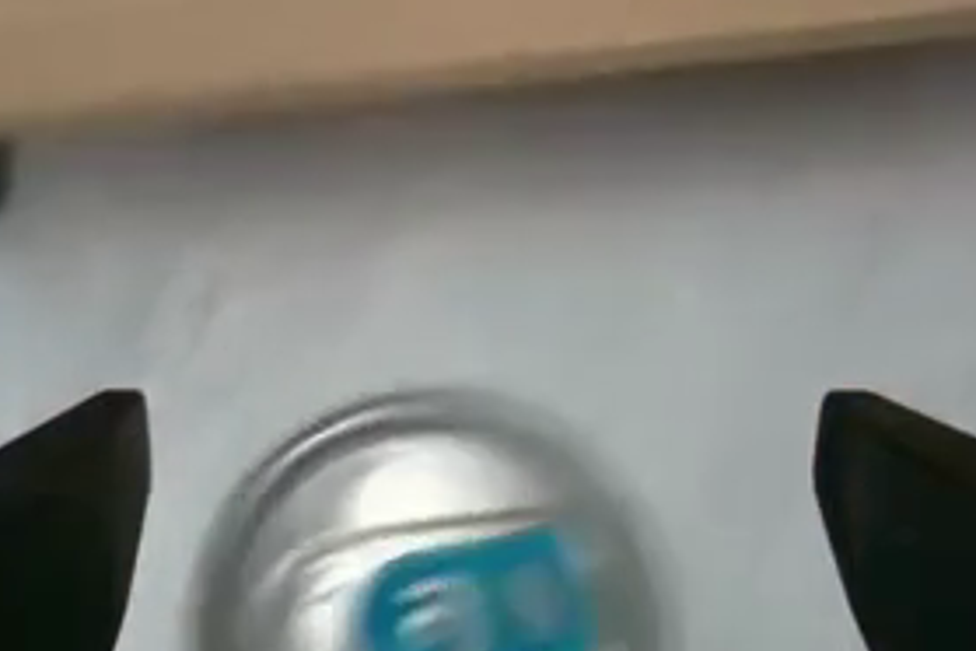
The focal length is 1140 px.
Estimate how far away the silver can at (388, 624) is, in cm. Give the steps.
Actual span ≈ 10.4 cm
Endpoints: (194, 624), (662, 624)
Span in pixels = 662 - 194 = 468 px
Depth = focal length * actual span / span in pixels = 1140 * 10.4 / 468 = 25.3 cm
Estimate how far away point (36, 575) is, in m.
0.080
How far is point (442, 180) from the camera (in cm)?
28.9
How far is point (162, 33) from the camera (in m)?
0.246
